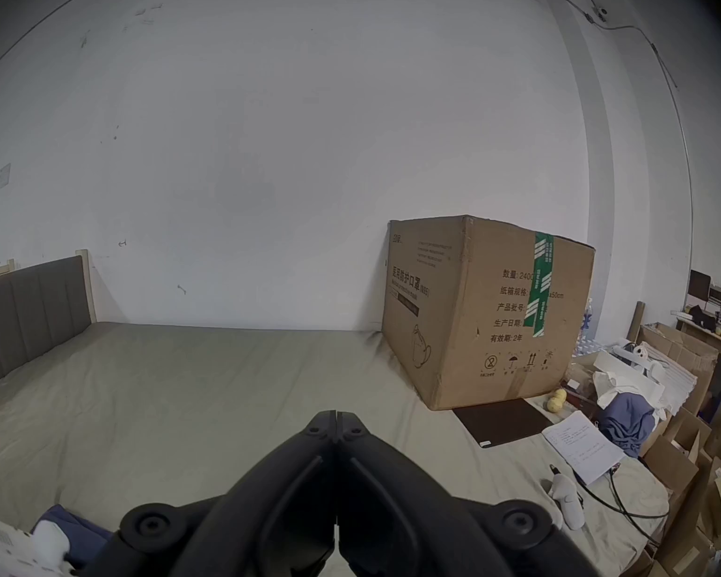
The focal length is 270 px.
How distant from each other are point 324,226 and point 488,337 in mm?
777

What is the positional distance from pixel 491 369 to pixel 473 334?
135 mm

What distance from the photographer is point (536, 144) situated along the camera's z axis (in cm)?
119.3

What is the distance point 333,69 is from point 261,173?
59.9cm

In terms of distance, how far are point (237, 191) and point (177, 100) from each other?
0.59m

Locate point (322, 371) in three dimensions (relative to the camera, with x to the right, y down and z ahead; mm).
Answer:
(-117, 262, 807)

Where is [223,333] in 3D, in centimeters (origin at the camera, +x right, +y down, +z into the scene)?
(-57.2, 18.8, 100.8)

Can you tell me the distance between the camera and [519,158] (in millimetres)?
1192

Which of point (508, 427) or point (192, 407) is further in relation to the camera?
point (508, 427)

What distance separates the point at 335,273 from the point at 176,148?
0.94 meters

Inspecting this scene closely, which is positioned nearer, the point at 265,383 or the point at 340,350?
the point at 265,383

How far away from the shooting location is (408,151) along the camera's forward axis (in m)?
1.09

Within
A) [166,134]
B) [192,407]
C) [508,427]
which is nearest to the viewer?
[192,407]

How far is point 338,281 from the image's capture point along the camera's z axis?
116.8 cm

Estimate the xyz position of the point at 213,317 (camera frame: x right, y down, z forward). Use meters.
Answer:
(-0.670, 0.126, 1.085)

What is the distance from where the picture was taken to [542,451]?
46.2cm

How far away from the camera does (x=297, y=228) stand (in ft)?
3.56

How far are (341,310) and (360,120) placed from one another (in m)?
0.86

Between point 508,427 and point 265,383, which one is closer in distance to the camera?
point 508,427

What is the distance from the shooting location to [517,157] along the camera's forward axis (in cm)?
119.0

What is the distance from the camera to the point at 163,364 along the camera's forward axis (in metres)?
0.69

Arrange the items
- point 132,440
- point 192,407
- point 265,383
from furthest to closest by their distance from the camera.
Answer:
point 265,383 > point 192,407 > point 132,440

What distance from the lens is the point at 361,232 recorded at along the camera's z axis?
1141mm
